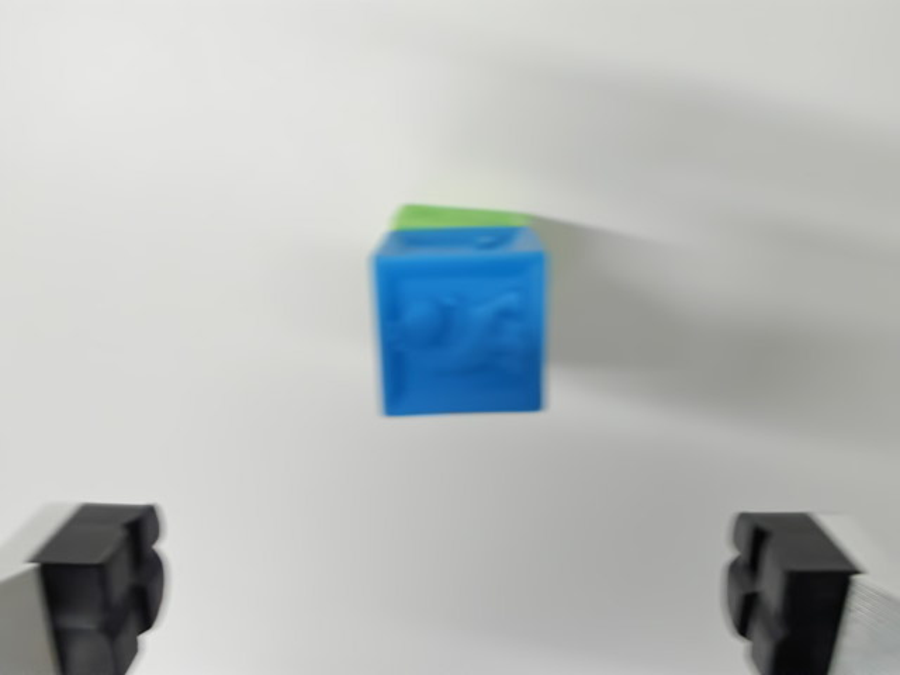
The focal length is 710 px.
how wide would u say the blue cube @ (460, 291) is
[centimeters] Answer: 5 cm
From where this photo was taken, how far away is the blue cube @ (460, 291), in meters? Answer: 0.22 m
